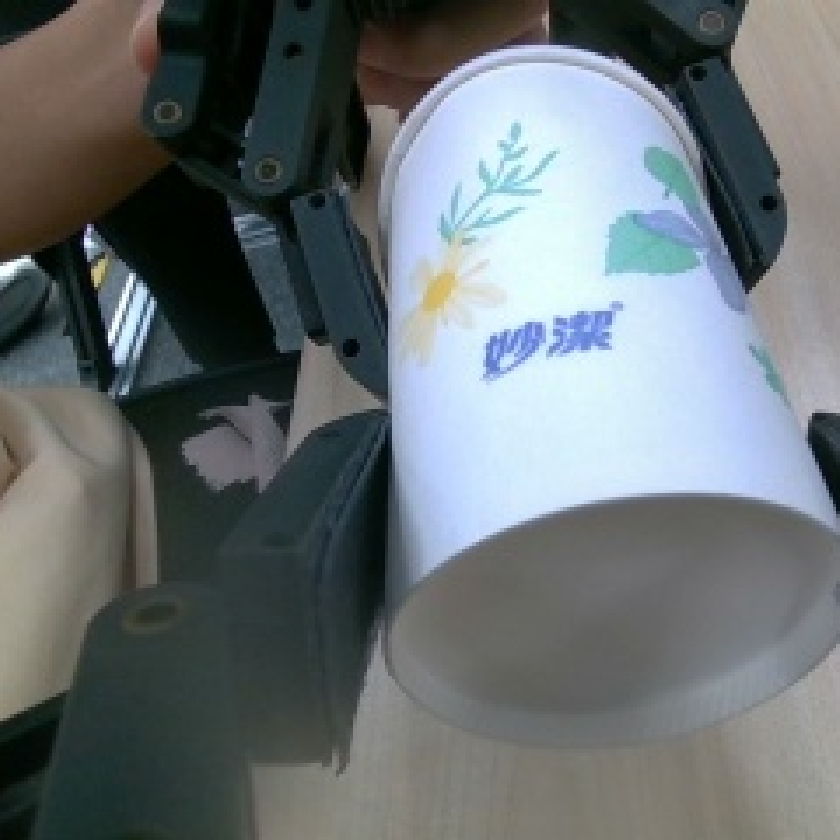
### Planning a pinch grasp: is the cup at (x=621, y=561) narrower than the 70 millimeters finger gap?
yes

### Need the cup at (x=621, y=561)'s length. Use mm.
95

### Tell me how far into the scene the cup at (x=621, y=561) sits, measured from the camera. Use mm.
76

